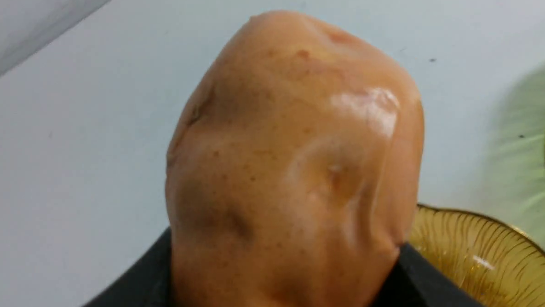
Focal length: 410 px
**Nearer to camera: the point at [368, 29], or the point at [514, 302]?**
The point at [514, 302], by the look of it.

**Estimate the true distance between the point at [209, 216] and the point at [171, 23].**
It comes to 13.7 inches.

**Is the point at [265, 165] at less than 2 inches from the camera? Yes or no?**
No

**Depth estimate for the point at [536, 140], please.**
Looks like 12.1 inches.

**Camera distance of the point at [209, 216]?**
It's 3.1 inches away.

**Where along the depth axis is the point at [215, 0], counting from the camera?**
Approximately 15.1 inches.

